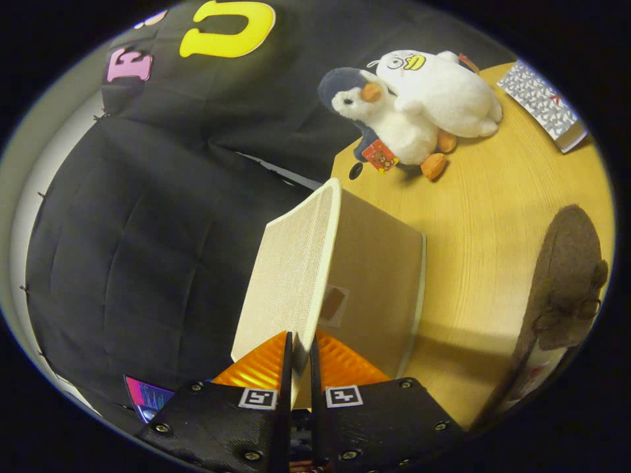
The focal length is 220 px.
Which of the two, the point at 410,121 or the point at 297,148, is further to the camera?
the point at 297,148

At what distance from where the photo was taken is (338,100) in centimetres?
23.0

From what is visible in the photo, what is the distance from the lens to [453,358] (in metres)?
0.164

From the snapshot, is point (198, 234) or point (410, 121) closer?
point (410, 121)

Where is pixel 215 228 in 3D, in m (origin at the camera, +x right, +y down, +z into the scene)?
(-0.389, -0.040, 0.777)

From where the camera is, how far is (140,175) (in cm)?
64.8

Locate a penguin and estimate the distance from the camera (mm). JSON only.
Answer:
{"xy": [384, 121], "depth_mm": 250}

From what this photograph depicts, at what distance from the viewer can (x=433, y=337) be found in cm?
20.3

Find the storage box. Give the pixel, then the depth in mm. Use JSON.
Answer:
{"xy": [374, 276], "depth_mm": 197}

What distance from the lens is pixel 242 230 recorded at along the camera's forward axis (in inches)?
32.32

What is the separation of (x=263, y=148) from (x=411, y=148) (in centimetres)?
69.7

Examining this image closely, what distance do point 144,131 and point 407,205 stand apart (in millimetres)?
1128

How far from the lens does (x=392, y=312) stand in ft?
0.681

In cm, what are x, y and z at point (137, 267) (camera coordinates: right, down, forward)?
(-67.7, 12.9, 60.7)

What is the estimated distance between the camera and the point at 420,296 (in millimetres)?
244

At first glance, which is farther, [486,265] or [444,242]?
[444,242]

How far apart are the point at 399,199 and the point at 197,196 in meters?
0.743

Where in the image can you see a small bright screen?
(147, 397)

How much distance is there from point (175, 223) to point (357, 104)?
2.551 ft

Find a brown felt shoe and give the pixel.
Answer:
(564, 289)

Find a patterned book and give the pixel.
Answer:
[545, 105]

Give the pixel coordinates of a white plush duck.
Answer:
(446, 92)

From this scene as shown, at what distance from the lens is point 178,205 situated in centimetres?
72.0
